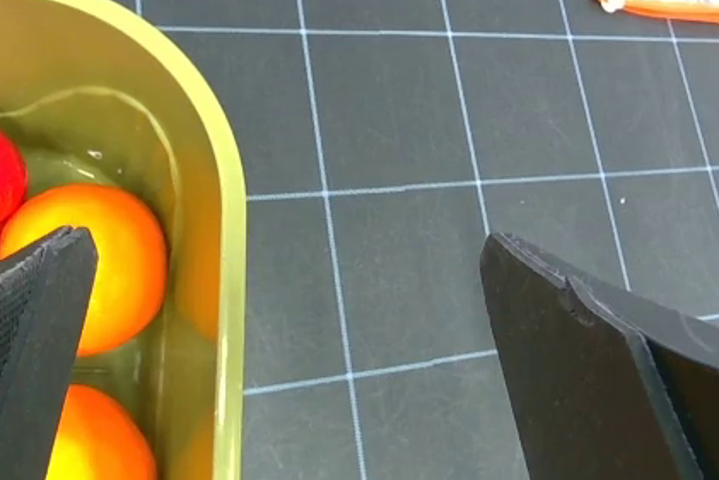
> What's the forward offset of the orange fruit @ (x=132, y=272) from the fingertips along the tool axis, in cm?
About 6.0 cm along the axis.
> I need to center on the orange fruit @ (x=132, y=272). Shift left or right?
That's left.
